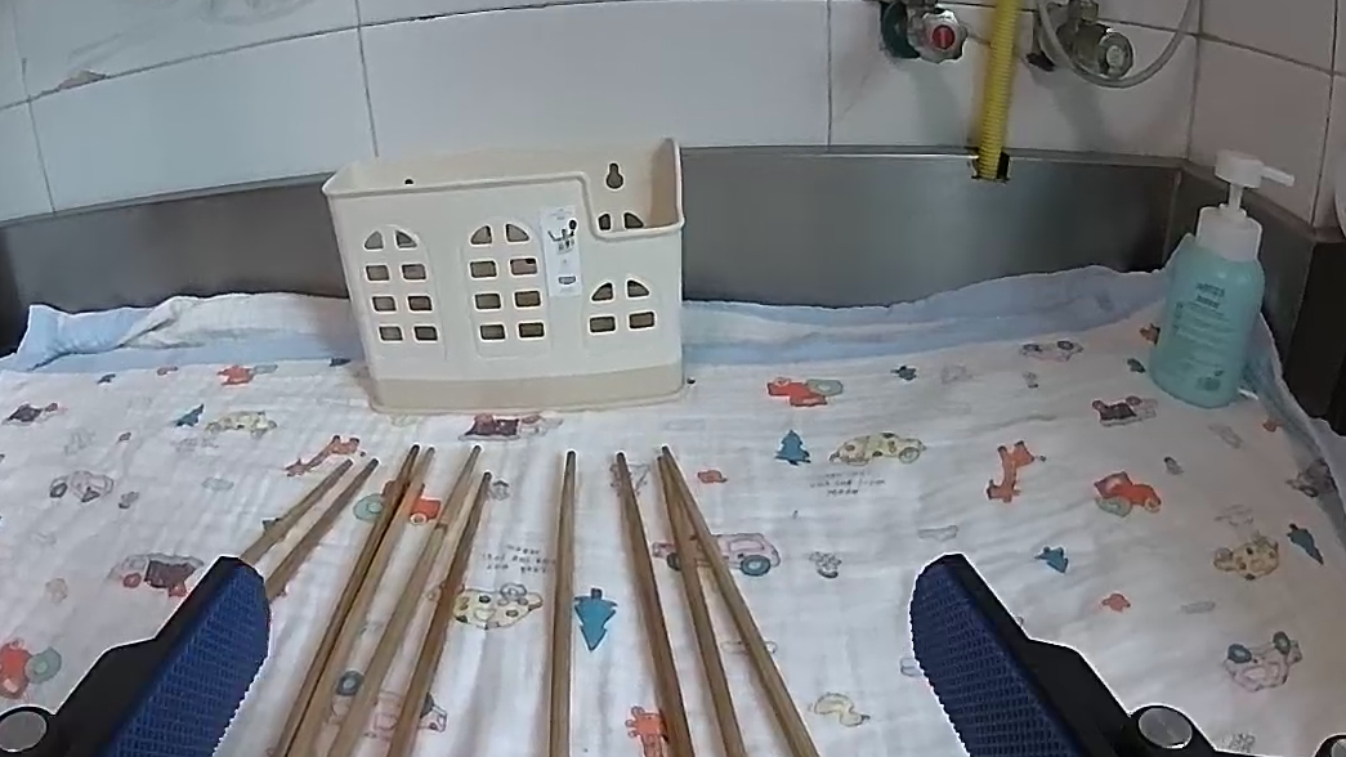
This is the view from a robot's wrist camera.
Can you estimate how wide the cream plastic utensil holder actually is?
Approximately 18.8 centimeters.
